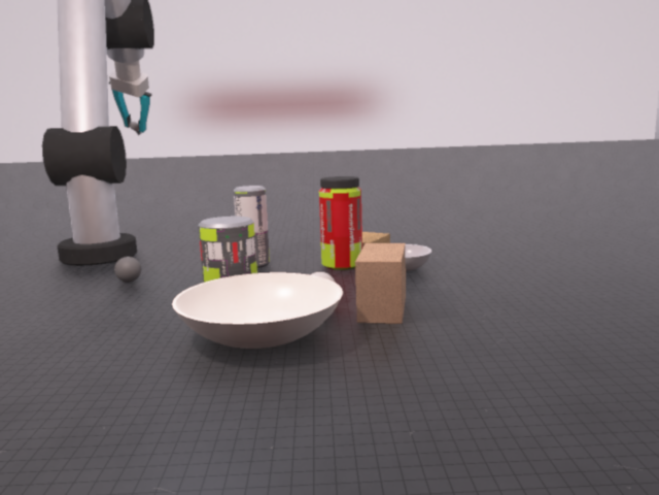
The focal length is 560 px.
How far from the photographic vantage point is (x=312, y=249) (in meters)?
1.067

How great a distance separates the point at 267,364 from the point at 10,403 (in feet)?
0.750

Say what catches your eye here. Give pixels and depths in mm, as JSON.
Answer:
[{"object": "box", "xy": [381, 283], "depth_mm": 644}, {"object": "ball", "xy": [128, 269], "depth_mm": 855}, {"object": "bowl", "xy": [257, 306], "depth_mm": 692}, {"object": "jar", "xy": [340, 222], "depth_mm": 879}]

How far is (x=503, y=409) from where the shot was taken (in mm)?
450

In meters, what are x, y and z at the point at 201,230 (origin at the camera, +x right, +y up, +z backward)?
(-0.168, 0.022, -0.729)

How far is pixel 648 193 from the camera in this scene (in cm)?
166.1

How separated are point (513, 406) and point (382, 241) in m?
0.609

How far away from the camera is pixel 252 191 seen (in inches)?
35.62

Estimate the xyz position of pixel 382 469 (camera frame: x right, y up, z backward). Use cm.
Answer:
(3.6, -15.1, -37.7)

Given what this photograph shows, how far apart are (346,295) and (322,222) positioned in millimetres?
170

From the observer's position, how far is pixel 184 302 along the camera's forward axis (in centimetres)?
63.5

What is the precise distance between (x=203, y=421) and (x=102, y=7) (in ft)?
2.916

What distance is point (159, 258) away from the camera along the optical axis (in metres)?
1.035

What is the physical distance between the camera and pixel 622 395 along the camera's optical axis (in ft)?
1.528

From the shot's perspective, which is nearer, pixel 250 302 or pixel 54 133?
pixel 250 302

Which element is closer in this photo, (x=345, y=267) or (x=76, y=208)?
(x=345, y=267)

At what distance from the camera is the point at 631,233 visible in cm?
110.3
